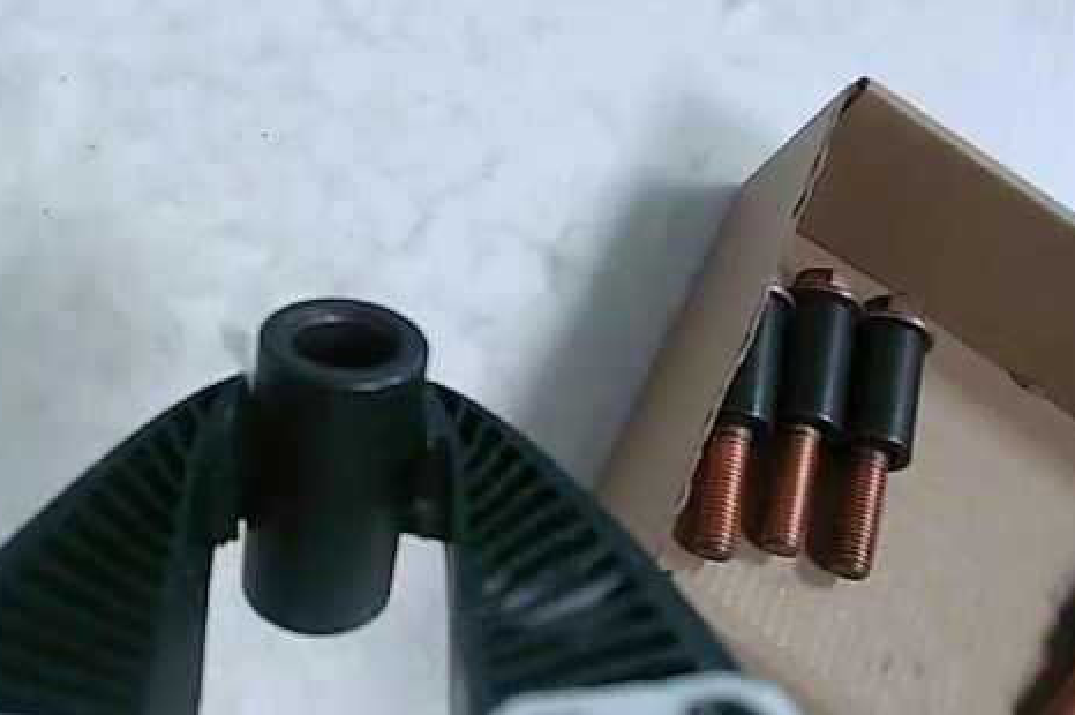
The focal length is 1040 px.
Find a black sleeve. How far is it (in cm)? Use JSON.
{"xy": [335, 462], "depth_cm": 12.0}
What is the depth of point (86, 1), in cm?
25.7
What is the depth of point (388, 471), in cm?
12.3
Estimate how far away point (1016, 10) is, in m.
0.374
